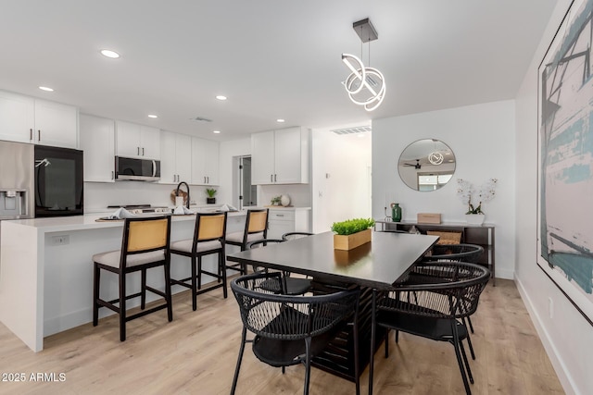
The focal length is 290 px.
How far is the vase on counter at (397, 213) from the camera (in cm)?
447.3
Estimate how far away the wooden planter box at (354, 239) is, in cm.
201.0
